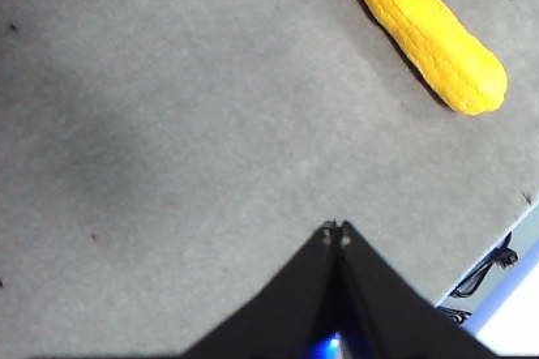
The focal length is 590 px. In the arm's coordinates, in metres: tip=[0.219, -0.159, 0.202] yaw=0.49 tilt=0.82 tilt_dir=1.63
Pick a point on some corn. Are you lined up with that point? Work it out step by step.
Corn: at (427, 29)
Spot straight below the gripper: (176, 316)
Error right in the picture: about 0.134 m
Error up in the picture: about 0.173 m
Picture right, in the arm's axes = (cos(yaw), sin(yaw)) = (cos(0.49), sin(0.49)) = (0.882, 0.471)
Picture up, in the arm's axes = (-sin(yaw), cos(yaw)) = (-0.471, 0.882)
Move = error right * picture right + error up * picture up = 0.134 * (0.882, 0.471) + 0.173 * (-0.471, 0.882) = (0.037, 0.216) m
Goal = tip + move = (0.219, -0.159) + (0.037, 0.216) = (0.256, 0.057) m
Distance to move = sqrt(0.037^2 + 0.216^2) = 0.219 m
Lined up (within 0.02 m)? 0.219 >= 0.02, so no
